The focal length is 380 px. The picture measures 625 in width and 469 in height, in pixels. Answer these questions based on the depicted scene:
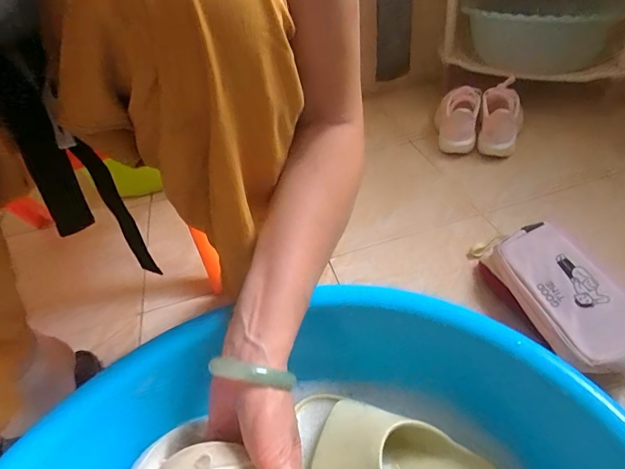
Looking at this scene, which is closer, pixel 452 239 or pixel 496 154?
pixel 452 239

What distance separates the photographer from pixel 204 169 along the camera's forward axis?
0.276 metres

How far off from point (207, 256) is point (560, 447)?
1.592 feet

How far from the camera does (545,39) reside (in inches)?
32.58

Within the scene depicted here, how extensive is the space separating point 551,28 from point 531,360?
853 millimetres

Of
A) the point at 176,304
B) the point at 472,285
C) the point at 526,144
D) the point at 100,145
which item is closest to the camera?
the point at 100,145

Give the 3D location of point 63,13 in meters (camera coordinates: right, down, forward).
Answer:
(-0.122, -0.110, 0.205)

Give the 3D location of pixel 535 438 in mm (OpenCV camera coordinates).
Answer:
(190, 175, 305)

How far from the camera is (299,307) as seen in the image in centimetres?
31.0

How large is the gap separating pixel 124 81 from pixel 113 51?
23 mm

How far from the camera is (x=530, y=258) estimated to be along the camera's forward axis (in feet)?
1.653

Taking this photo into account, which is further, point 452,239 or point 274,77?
point 452,239

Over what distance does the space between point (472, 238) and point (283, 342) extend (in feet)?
1.482

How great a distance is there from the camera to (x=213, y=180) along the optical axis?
28.1cm

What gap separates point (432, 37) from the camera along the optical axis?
100.8 cm

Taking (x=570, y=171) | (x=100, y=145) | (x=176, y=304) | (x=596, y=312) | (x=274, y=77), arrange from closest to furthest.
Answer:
(x=274, y=77)
(x=100, y=145)
(x=596, y=312)
(x=176, y=304)
(x=570, y=171)

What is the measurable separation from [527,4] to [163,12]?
864 mm

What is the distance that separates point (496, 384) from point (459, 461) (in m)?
0.079

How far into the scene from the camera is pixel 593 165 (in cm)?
82.9

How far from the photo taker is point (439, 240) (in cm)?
64.9

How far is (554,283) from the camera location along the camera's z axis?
1.533 ft

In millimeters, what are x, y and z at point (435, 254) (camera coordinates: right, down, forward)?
(211, 34, 630)

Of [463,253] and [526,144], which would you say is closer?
[463,253]
